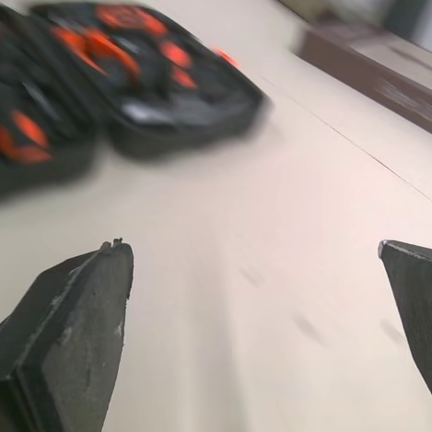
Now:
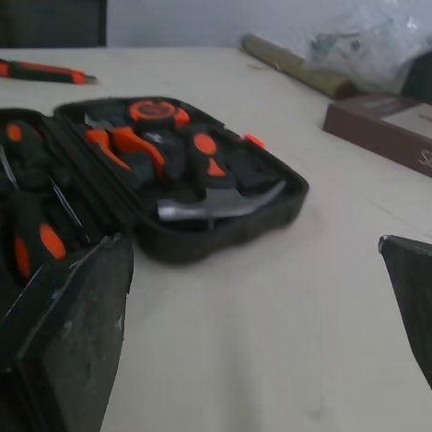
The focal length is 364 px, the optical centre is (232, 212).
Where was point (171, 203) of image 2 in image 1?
[143, 107]
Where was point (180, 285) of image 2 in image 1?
[146, 177]
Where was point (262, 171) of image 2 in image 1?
[226, 84]
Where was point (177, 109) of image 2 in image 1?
[152, 19]
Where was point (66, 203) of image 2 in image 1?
[43, 99]
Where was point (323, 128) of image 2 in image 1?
[297, 53]
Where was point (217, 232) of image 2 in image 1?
[181, 135]
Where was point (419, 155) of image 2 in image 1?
[379, 85]
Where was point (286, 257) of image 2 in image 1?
[241, 163]
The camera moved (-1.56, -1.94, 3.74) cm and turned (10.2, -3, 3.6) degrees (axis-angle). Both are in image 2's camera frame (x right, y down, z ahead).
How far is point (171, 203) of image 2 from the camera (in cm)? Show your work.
In image 1: (143, 107)
Lens distortion: small
With the camera's turn undone = (143, 107) rotated by (-10.2, 3, -3.6) degrees = (161, 180)
Disparity in y = 180 - 203 = -23 px
Pixels from centre = 180 - 212 = -32 px
Depth = (focal length * move down - pixels from centre * move ahead) / disparity = (364 * (-1.94) - (-32) * 3.74) / (-23) = (-706.16 - (-119.68)) / (-23) = -586.48 / (-23) = 25.5 cm
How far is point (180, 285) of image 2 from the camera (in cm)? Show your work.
In image 1: (146, 177)
Lens distortion: small
With the camera's turn undone = (146, 177) rotated by (-10.2, 3, -3.6) degrees = (166, 247)
Disparity in y = 247 - 285 = -38 px
Pixels from centre = 247 - 212 = 35 px
Depth = (focal length * move down - pixels from centre * move ahead) / disparity = (364 * (-1.94) - 35 * 3.74) / (-38) = (-706.16 - 130.9) / (-38) = -837.06 / (-38) = 22.0 cm
